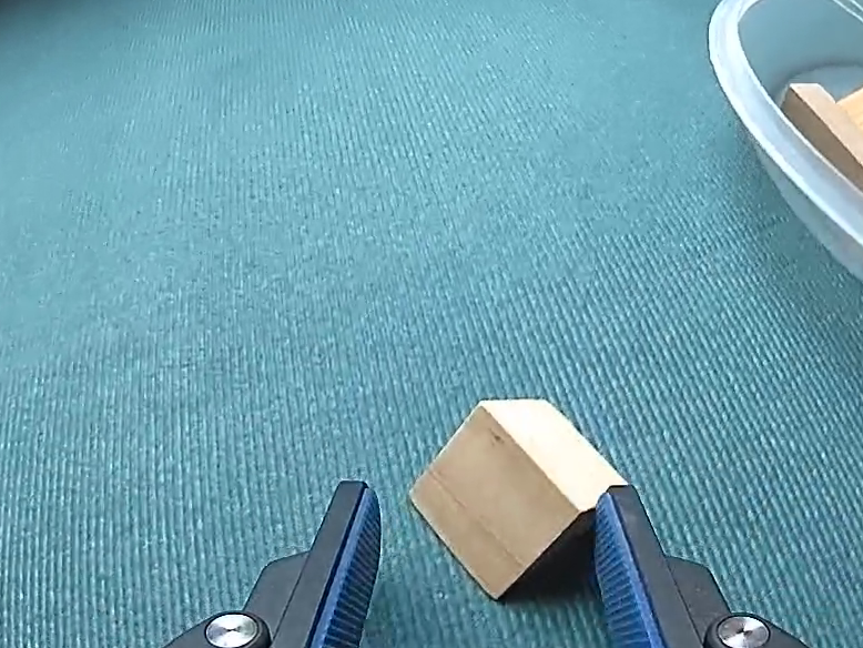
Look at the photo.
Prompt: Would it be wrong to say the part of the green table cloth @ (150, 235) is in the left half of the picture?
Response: No

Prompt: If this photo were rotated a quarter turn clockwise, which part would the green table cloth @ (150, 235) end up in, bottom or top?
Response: Top

